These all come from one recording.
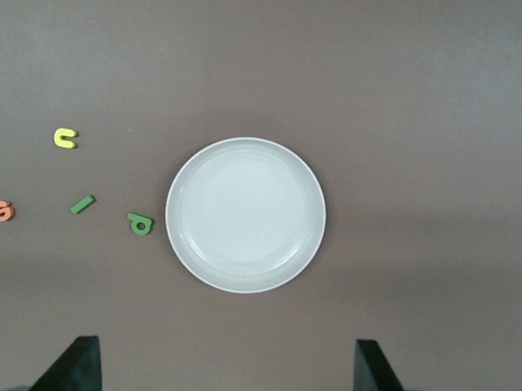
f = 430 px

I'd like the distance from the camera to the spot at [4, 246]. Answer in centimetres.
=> Roughly 56.4 centimeters
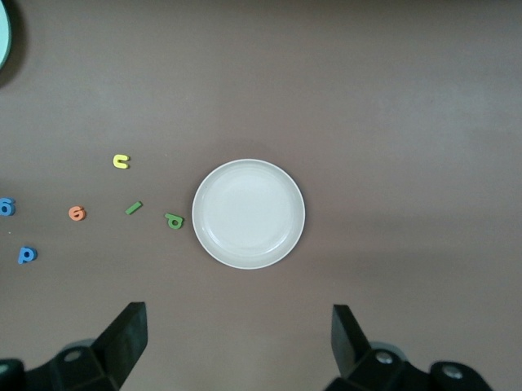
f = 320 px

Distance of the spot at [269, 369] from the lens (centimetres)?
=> Roughly 62.7 centimeters
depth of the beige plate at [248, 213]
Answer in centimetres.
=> Roughly 57.7 centimeters
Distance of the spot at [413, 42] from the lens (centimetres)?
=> Roughly 53.9 centimeters
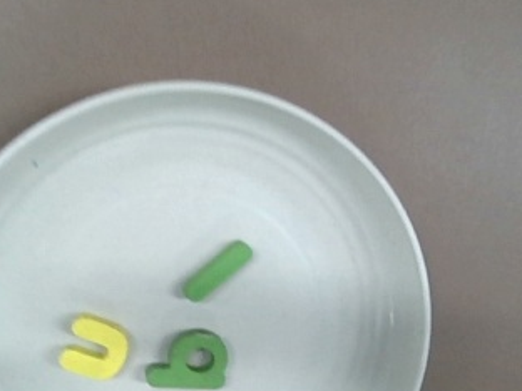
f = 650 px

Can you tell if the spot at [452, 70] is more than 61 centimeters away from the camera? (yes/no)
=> No
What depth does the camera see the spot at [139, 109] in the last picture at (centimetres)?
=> Roughly 24.3 centimeters
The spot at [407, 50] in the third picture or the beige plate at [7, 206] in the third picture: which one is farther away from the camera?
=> The spot at [407, 50] in the third picture
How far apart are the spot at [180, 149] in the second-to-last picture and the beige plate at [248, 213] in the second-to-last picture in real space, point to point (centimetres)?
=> Roughly 16.7 centimeters
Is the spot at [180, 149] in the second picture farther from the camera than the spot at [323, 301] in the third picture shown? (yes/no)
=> Yes
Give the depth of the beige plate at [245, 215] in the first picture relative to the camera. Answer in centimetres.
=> Roughly 55.8 centimeters
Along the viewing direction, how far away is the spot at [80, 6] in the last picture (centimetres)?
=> Roughly 24.8 centimeters
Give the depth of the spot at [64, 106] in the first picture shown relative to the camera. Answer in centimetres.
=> Roughly 53.5 centimeters
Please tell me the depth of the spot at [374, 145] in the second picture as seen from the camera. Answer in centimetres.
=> Roughly 56.5 centimeters
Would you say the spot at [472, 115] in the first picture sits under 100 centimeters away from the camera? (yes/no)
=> Yes
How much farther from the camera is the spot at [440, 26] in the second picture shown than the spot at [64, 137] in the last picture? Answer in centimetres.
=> 29.8 centimeters
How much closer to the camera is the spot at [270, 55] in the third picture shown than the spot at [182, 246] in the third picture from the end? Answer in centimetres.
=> 28.4 centimeters
